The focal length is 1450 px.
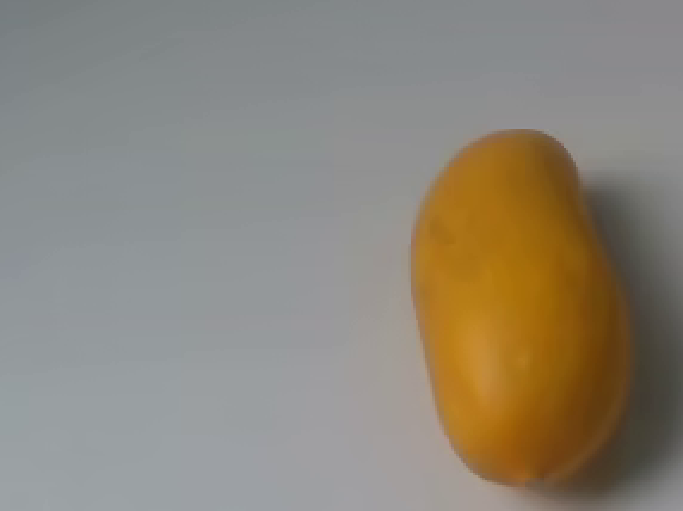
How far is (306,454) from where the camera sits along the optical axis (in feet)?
1.447

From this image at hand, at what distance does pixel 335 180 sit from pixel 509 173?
0.316 feet

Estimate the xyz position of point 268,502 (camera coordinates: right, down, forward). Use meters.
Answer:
(-0.021, 0.073, 0.433)

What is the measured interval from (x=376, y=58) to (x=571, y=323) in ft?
0.614

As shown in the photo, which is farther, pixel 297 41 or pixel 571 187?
pixel 297 41

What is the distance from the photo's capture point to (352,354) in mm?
462

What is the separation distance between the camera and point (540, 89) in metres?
0.522

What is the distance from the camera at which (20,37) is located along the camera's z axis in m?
0.583

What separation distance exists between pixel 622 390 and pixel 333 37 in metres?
0.216

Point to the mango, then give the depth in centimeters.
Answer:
[519, 309], 39.2 centimeters

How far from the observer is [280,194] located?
510 mm

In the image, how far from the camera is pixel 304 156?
0.519 m

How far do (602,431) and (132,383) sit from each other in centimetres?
15.7

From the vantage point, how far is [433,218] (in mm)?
433

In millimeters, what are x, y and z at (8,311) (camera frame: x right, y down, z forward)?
(-109, 18, 496)

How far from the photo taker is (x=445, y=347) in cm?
40.3

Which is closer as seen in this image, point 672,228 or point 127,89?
point 672,228
